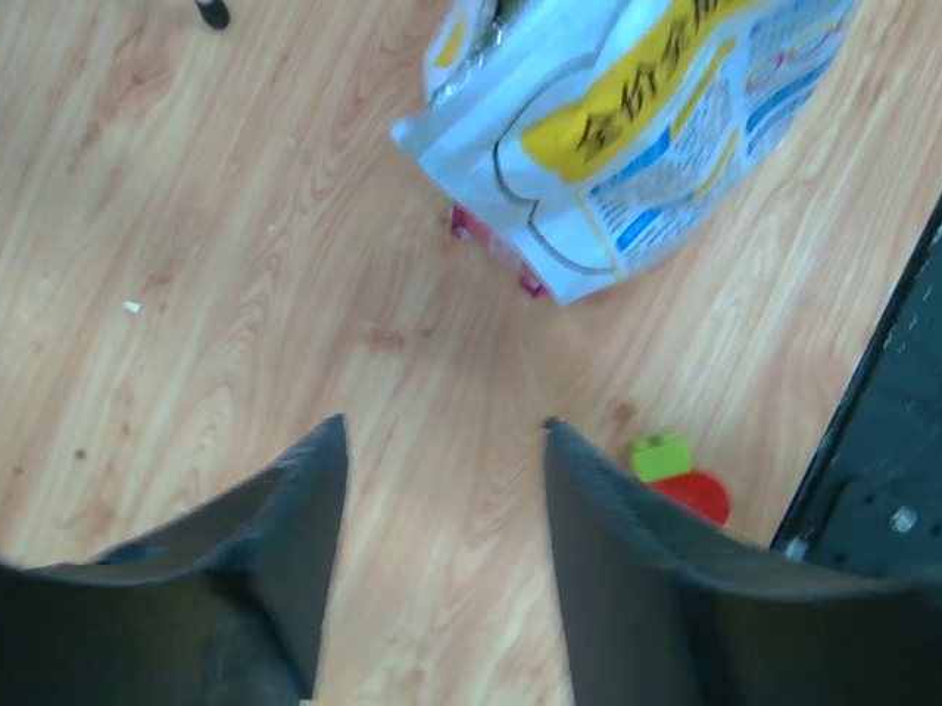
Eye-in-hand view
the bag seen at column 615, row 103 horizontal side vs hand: Right.
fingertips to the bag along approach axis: 97mm.
